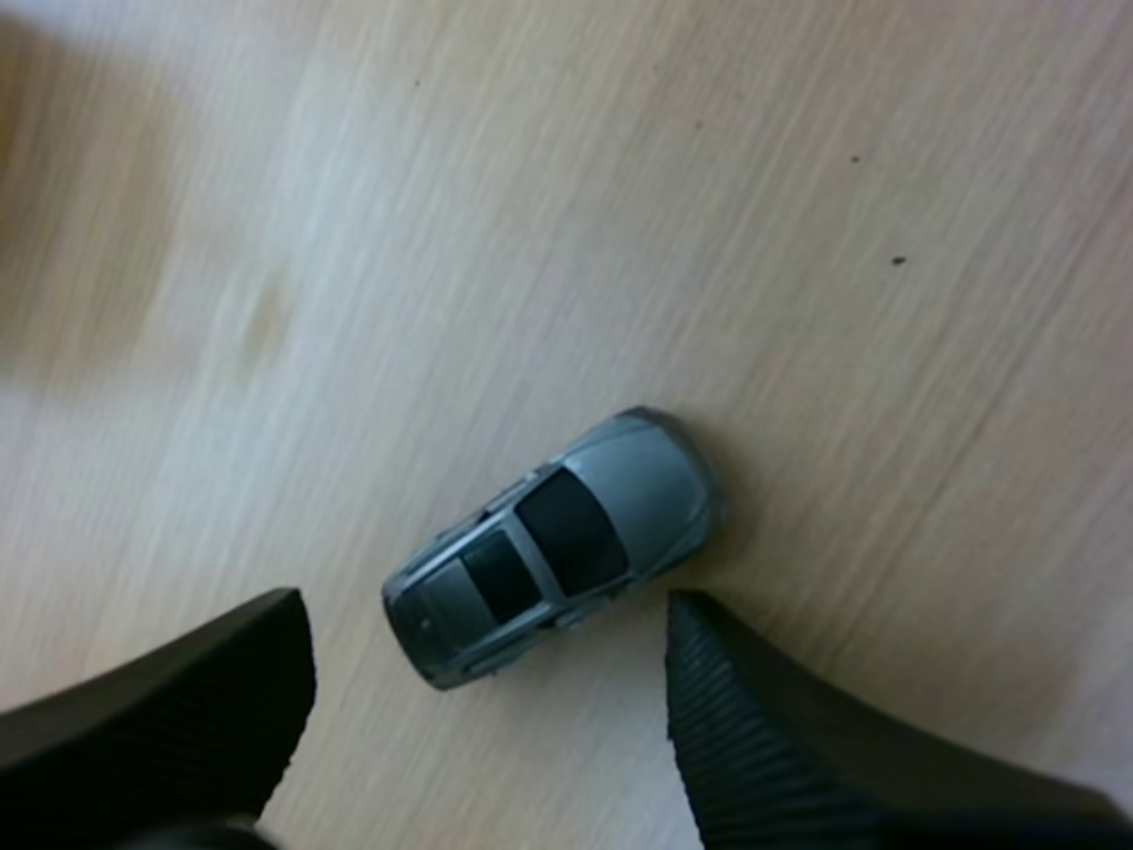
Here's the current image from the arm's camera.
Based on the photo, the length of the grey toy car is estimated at 59 millimeters.
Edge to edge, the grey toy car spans 23 millimeters.
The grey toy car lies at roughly 101 millimeters from the camera.
